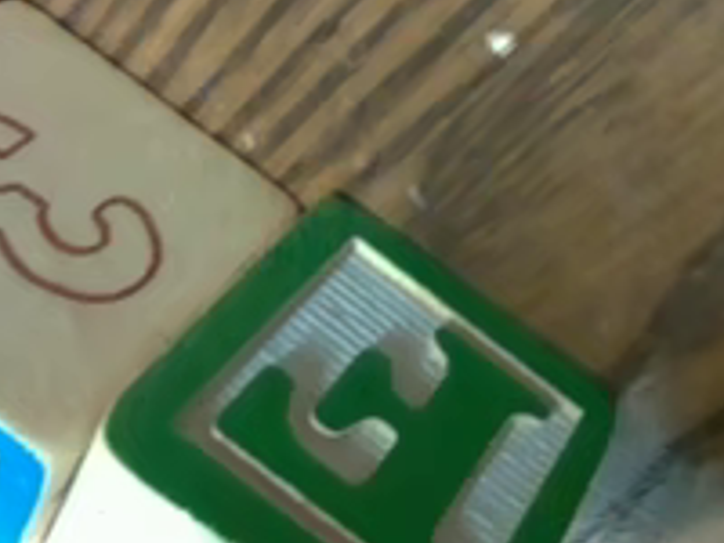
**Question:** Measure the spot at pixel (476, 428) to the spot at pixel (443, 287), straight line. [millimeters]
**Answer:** 12 mm

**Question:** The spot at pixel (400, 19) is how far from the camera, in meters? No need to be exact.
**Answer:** The depth is 0.08 m.

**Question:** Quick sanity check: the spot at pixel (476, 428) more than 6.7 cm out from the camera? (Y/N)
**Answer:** Y

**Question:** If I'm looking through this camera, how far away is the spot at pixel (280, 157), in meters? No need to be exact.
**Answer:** 0.10 m or so.

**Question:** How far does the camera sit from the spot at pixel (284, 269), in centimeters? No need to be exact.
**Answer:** The camera is 9 cm from the spot at pixel (284, 269).

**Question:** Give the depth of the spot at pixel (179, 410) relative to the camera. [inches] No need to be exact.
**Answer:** 3 in or so.

